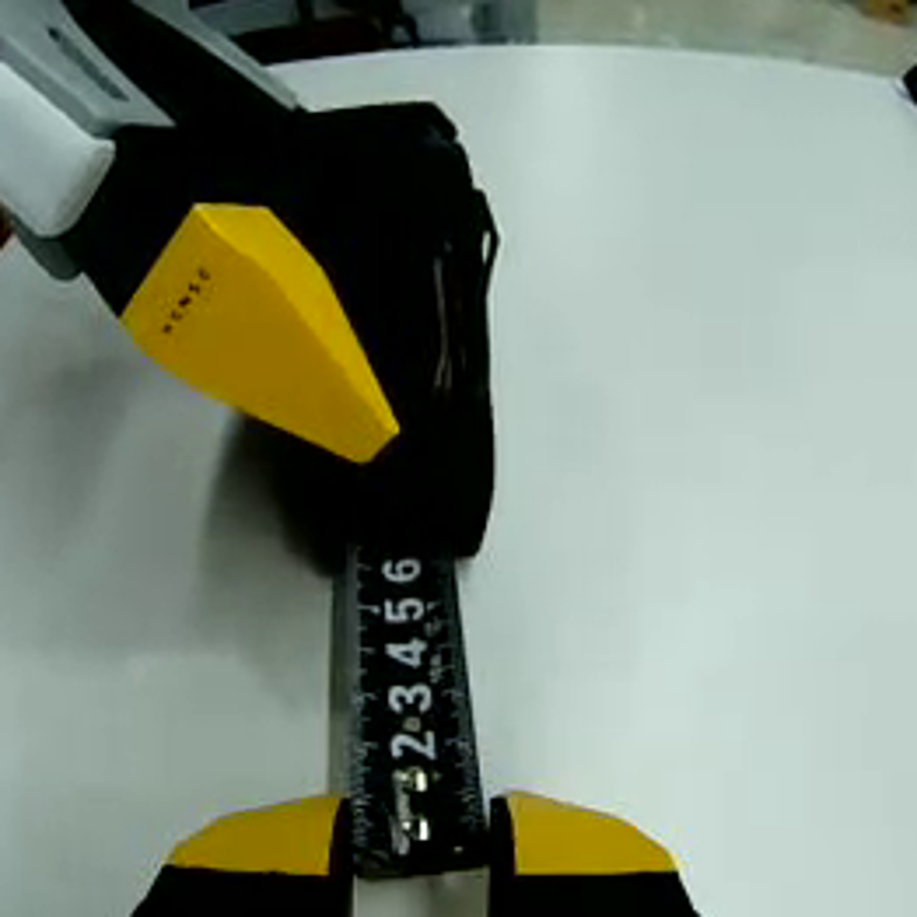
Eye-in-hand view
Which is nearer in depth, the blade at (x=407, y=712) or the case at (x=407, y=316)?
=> The blade is closer.
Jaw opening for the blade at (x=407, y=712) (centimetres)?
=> Approximately 2.2 centimetres.
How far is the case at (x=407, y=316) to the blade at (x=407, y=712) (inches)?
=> It comes to 2.9 inches.
